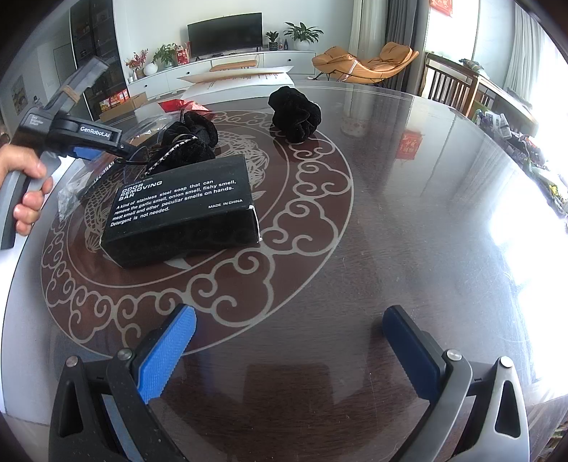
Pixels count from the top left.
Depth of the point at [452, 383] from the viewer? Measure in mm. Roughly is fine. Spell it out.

Forty-one millimetres.

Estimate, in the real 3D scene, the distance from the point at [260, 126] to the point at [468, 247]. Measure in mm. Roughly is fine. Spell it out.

Two hundred twenty-seven millimetres.

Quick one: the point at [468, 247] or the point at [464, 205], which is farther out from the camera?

The point at [464, 205].

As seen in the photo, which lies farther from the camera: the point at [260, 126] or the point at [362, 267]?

The point at [260, 126].

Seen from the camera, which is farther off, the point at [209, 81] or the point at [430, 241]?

The point at [209, 81].

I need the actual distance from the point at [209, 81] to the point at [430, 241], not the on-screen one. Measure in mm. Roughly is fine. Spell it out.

Four hundred twenty millimetres.

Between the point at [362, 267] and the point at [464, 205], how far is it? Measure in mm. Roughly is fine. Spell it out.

One hundred twenty-nine millimetres.

